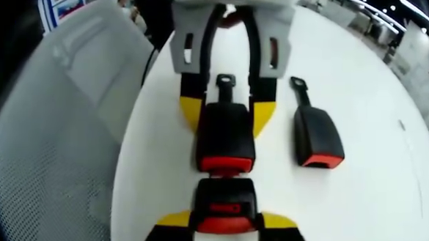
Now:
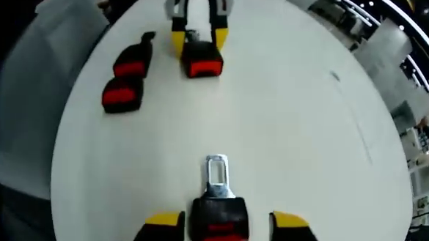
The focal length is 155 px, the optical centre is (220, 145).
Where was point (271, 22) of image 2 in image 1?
[339, 55]
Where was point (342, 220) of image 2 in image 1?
out of view
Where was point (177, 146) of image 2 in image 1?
out of view
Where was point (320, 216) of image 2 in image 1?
out of view
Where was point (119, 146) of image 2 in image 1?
out of view
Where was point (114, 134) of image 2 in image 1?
out of view
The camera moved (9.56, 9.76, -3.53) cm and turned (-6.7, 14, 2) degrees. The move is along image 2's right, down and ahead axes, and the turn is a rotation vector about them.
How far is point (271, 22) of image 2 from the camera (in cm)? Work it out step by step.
Same point in image 1: (339, 55)
Lens distortion: too large to triangulate
Depth by eye ≈ 38.3 cm
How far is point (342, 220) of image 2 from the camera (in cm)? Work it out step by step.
Same point in image 1: out of view, so can't triangulate
Depth by eye ≈ 16.3 cm
